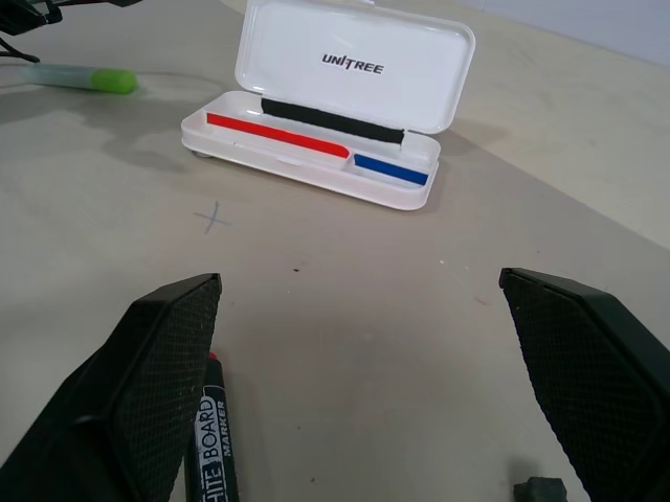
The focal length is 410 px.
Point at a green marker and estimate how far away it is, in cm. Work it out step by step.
Pixel: (82, 77)
Edges: (27, 74), (137, 83)
Span in the image = sqrt((137 - 27)**2 + (83 - 74)**2) = 110 px
True span ~ 10.9 cm
Depth = focal length * true span / span in the image = 410 * 10.9 / 110 = 40.6 cm
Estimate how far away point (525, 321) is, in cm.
9.1
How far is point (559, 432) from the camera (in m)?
0.077
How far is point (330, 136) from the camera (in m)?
0.360
